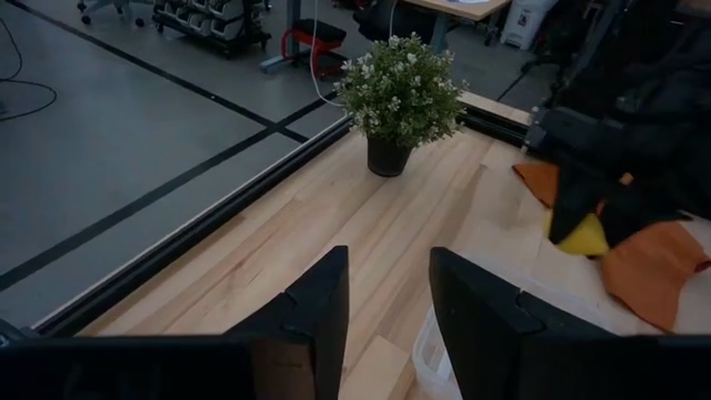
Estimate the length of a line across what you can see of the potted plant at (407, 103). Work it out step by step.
Real span: about 15.5 cm
Opposite edges: (382, 42), (424, 144)
Span in the image = sqrt((424 - 382)^2 + (144 - 42)^2) = 110 px
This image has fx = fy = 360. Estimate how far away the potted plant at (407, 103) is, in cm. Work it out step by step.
Distance = focal length * real span / span in the image = 360 * 15.5 / 110 = 50.7 cm
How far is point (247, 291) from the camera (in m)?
0.425
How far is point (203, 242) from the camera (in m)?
0.471
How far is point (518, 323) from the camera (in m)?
0.062
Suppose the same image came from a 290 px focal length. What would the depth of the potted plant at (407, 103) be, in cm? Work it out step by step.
Distance = focal length * real span / span in the image = 290 * 15.5 / 110 = 40.9 cm
